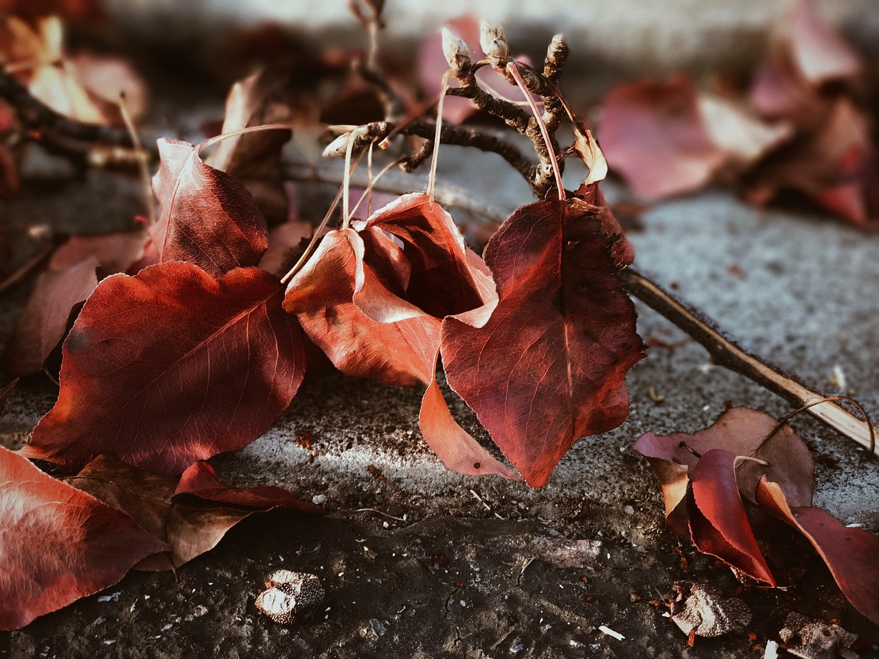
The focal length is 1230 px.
The direct distance between the leaf stem at x=436, y=139 and the leaf petiole at x=542, y=125 works out to three centimetres.
The real width of the dried red leaf at x=548, y=338 is roughly five centimetres.
Physically, the leaf petiole at x=542, y=125 is about three centimetres in length.
At full length, the dried red leaf at x=548, y=338 measures close to seven centimetres.
The longest visible dimension of the leaf stem at x=436, y=139 is three centimetres.
